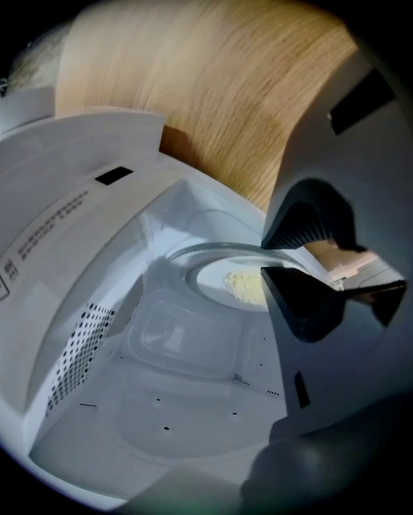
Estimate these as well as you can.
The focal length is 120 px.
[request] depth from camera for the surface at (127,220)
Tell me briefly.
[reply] About 0.046 metres from the camera.
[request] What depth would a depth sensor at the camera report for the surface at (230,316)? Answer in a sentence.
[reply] It's 0.301 metres away.
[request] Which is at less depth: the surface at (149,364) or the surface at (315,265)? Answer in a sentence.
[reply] It looks like the surface at (315,265) is nearer.
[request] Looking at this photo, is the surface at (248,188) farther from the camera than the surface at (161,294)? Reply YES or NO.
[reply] NO.
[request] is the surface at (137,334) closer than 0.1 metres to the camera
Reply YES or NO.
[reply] NO.
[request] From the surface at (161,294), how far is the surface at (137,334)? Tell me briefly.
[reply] Around 0.100 metres, point to point.
